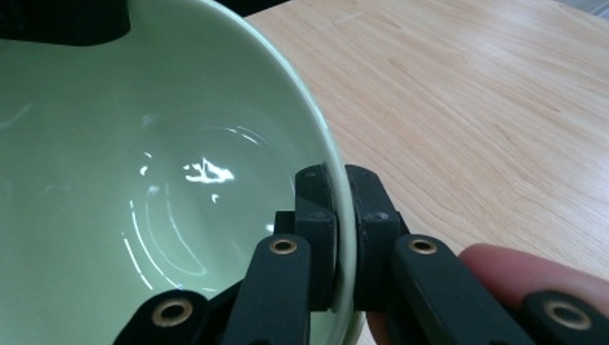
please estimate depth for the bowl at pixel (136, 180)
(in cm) 15.2 cm
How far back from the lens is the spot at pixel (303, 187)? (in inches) 3.4 in
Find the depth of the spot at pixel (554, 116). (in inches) 10.9 in
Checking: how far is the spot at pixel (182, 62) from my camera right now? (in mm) 111 mm
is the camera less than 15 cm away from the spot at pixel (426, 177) no
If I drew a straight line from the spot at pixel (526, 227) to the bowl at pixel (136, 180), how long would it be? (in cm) 23.2 cm
